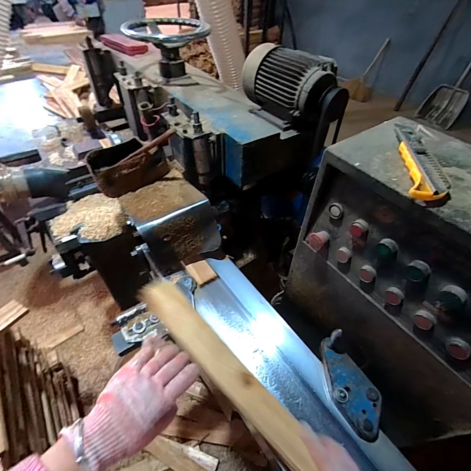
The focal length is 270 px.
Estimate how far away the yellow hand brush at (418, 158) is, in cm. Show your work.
Edges: (409, 126), (427, 202)
Physical size across the line of sight ~ 12.2 cm
Apparent size = sqrt((427 - 409)**2 + (202 - 126)**2) = 78 px
Depth = focal length * physical size / apparent size = 270 * 12.2 / 78 = 42.2 cm
